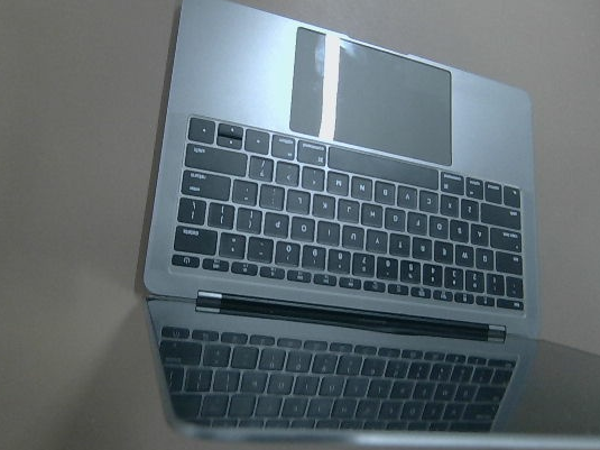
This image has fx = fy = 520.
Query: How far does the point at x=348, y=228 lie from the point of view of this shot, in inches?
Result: About 14.6 inches
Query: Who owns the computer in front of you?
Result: Can't tell from the photo
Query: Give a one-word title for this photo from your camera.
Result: Laptop
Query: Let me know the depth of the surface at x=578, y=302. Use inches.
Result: About 17.5 inches
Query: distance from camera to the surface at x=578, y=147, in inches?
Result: About 19.1 inches
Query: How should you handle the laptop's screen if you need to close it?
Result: Gently, without forcing the hinge
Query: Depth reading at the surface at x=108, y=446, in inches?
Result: About 11.6 inches
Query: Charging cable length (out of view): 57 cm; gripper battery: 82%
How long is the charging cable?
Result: 57 cm
